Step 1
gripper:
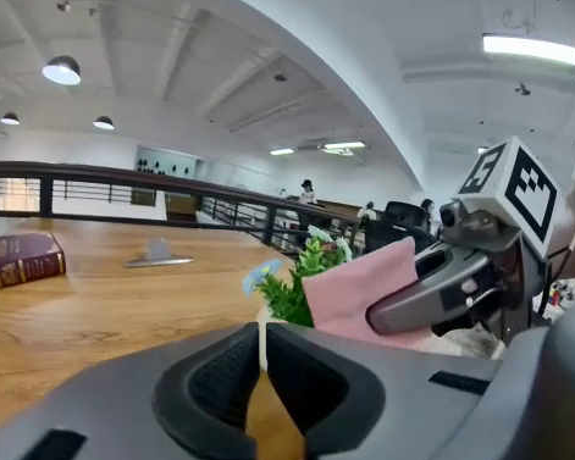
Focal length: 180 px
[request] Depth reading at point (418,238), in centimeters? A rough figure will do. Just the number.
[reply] 115
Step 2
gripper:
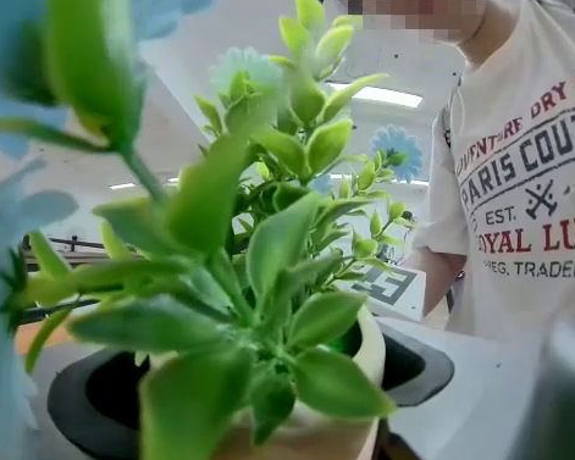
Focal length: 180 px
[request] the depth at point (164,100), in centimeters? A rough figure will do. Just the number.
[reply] 104
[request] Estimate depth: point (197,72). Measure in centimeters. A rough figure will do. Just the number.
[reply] 130
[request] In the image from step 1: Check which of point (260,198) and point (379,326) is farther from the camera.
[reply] point (260,198)
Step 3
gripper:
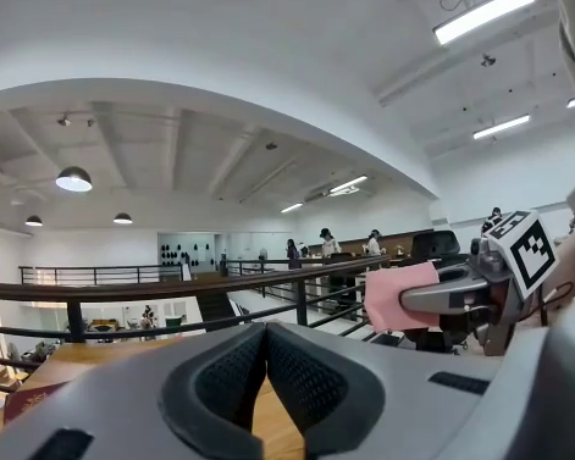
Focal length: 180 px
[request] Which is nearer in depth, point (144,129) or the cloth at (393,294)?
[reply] cloth at (393,294)
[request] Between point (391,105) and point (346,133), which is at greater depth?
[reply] point (391,105)
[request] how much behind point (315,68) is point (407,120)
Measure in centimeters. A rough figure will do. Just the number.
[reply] 128
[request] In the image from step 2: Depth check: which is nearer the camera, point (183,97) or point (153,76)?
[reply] point (153,76)
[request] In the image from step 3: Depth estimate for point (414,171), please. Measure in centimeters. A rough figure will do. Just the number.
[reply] 298
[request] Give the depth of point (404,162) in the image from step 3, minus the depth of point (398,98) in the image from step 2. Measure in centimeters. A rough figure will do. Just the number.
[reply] 92
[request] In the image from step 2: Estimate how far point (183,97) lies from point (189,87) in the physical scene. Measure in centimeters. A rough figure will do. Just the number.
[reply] 18
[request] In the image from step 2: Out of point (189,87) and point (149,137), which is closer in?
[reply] point (189,87)
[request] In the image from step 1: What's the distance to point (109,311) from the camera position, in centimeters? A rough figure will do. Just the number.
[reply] 19
